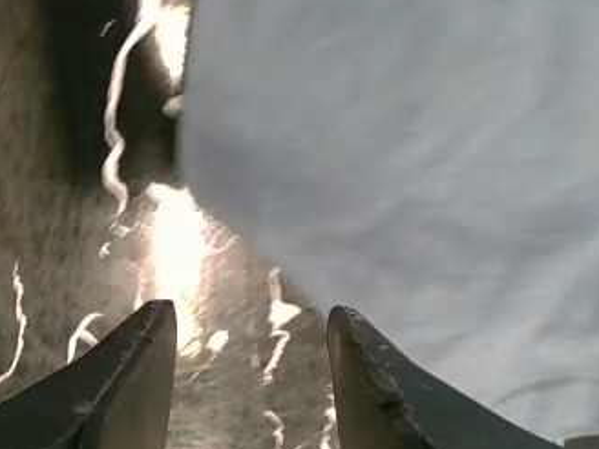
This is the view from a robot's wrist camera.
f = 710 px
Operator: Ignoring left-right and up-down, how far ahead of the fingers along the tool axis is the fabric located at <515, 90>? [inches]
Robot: Estimated 3.3in.
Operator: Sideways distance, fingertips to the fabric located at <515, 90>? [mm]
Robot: That's 75mm to the right.
